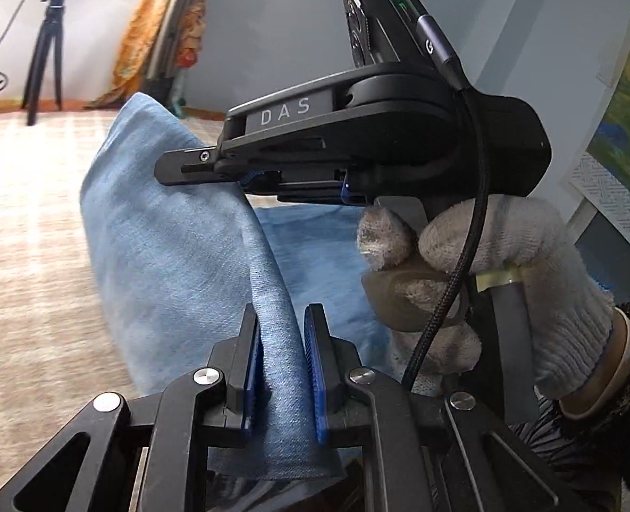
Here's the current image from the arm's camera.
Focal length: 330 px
Input: How far away from the viewer does the surface at x=244, y=412 sit? Report lengths in centimetres.
Output: 7.0 centimetres.
Input: So is the surface at x=234, y=88 further from the camera than 100 centimetres, would you say? Write 1 for yes and 0 for no.
Output: 0
Input: Tell me the distance from the viewpoint to the surface at x=259, y=73. Report lengths in centimetres.
Output: 65.0 centimetres.
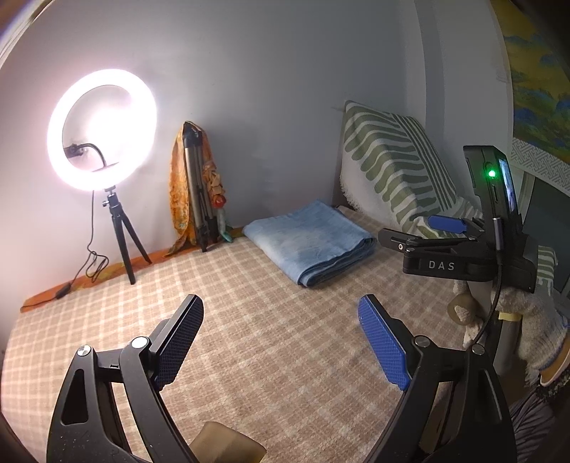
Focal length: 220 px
Input: How far away from the viewer does the surface at x=338, y=174 sit? Report lengths in centimetres.
Output: 78.3 centimetres.
Input: So is the surface at x=252, y=207 further from the camera than 100 centimetres, would you say? Write 1 for yes and 0 for no.
Output: 0
Input: Tell me the distance from the viewpoint to the surface at x=368, y=222. Report lengths in centimetres.
Output: 68.0 centimetres.
